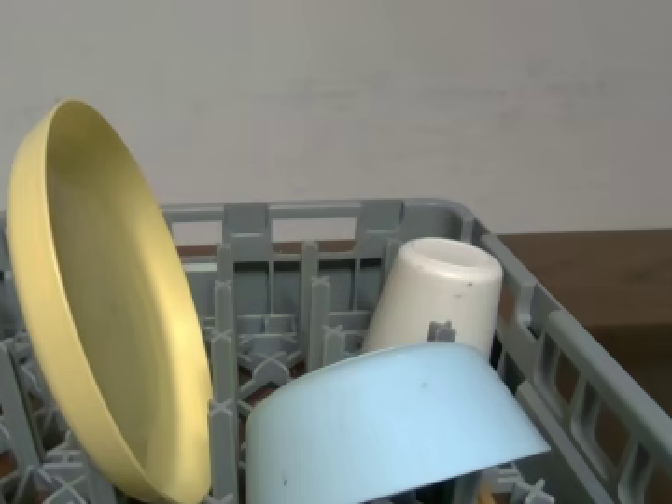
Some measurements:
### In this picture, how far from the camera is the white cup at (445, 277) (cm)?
Approx. 31.0cm.

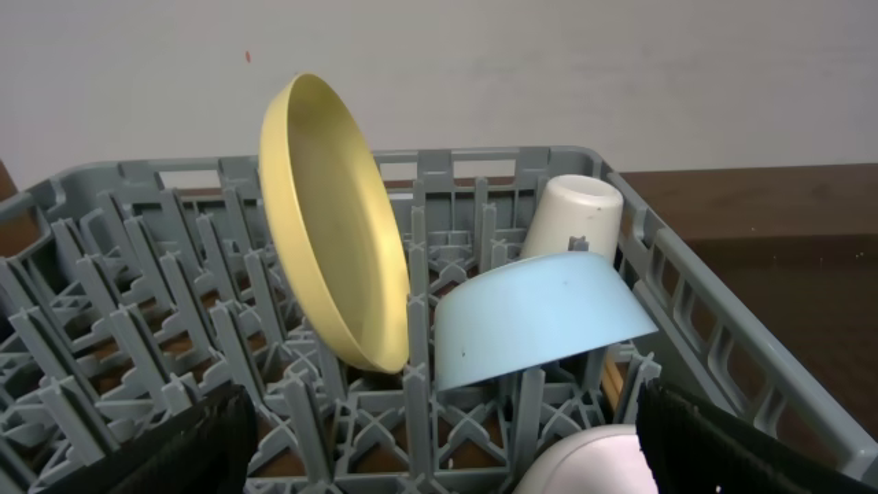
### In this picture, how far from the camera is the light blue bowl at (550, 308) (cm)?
Approx. 19.1cm.

